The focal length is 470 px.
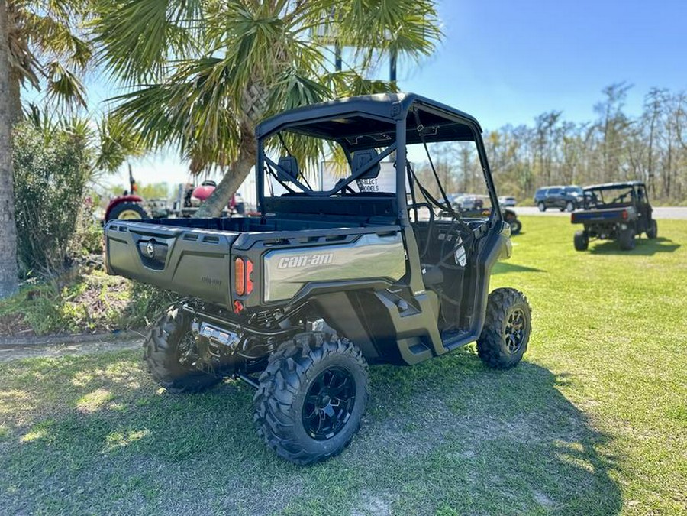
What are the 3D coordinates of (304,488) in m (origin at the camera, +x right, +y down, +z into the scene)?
(-0.19, 1.13, 2.30)

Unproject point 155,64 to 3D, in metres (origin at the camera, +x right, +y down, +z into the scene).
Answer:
(-2.12, -2.18, 5.29)

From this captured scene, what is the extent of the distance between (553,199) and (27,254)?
1253 inches

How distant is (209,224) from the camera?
146 inches

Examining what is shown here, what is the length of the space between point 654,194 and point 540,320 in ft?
124

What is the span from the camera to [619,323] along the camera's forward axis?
200 inches

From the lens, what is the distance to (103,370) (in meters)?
3.83

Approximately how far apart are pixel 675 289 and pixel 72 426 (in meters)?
7.46

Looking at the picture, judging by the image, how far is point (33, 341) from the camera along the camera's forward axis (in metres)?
4.52

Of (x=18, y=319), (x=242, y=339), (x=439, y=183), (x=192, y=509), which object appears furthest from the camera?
(x=18, y=319)

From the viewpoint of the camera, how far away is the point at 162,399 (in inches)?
129

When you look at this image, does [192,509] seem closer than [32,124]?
Yes

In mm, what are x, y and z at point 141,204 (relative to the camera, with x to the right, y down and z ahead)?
(-4726, -1251, 10984)

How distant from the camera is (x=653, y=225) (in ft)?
41.0

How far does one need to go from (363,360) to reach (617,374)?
2.33m

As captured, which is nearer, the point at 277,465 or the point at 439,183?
the point at 277,465

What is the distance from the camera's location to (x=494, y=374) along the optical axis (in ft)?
12.3

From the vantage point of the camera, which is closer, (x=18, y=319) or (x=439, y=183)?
(x=439, y=183)

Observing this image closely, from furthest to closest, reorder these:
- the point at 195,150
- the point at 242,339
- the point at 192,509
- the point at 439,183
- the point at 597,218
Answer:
1. the point at 597,218
2. the point at 195,150
3. the point at 439,183
4. the point at 242,339
5. the point at 192,509

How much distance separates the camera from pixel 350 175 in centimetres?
306

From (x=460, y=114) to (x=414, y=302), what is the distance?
131 centimetres

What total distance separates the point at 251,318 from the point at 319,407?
0.63 m

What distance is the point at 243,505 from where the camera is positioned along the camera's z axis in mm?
2180
